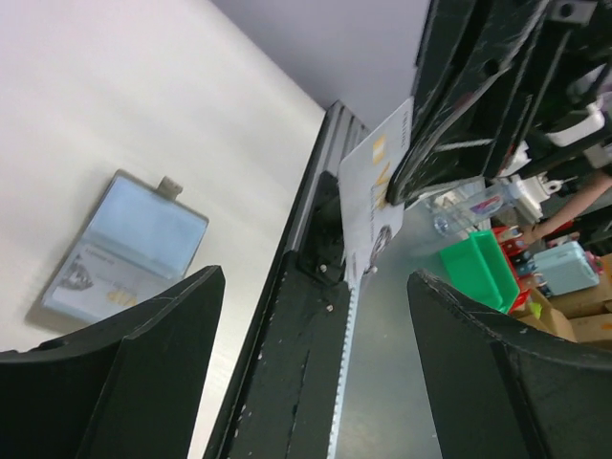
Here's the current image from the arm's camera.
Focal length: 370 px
**Horizontal alignment with the pale credit card @ (370, 220) requires moving which way, left or right?**
right

**Tell me the along-axis distance from the gripper's tips to the pale credit card @ (370, 220). Give it in m. Digits only.**
0.038

